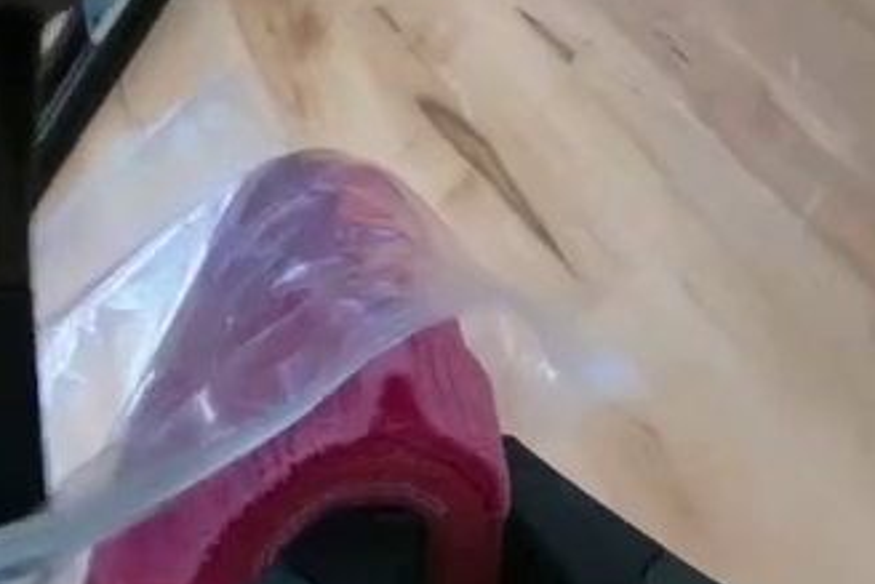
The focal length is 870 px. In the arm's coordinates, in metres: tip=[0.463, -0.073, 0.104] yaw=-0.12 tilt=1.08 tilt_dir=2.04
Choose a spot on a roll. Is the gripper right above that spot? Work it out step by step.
Roll: at (345, 468)
Where the gripper would land: (455, 479)
Offset right in the image: about 0.006 m, after correcting for the viewing angle (in raw pixels, the point is left of the landing spot)
Offset up in the image: about -0.004 m
Image right, in the arm's axes = (cos(yaw), sin(yaw)) = (cos(-0.12), sin(-0.12)) = (0.993, -0.120)
Image up, in the arm's axes = (-sin(yaw), cos(yaw)) = (0.120, 0.993)
Move = offset right * image right + offset up * image up = 0.006 * (0.993, -0.120) + (-0.004) * (0.120, 0.993) = (0.005, -0.005) m
New position = tip + move = (0.463, -0.073) + (0.005, -0.005) = (0.468, -0.078) m
Length of the move = sqrt(0.005^2 + (-0.005)^2) = 0.007 m
Lined up (within 0.02 m)? 0.007 < 0.02, so yes
